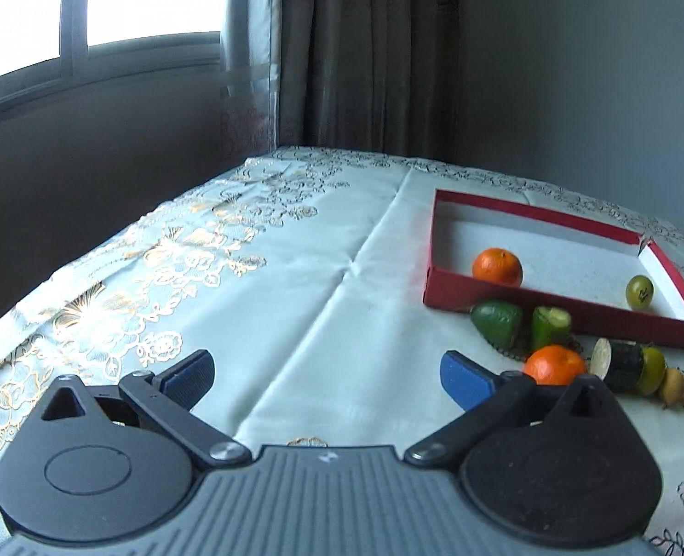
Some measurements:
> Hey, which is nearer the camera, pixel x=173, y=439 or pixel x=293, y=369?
That's pixel x=173, y=439.
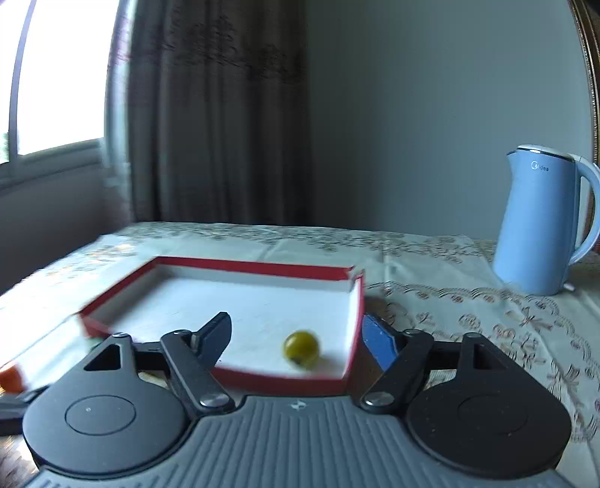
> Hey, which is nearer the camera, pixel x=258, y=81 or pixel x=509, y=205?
That's pixel x=509, y=205.
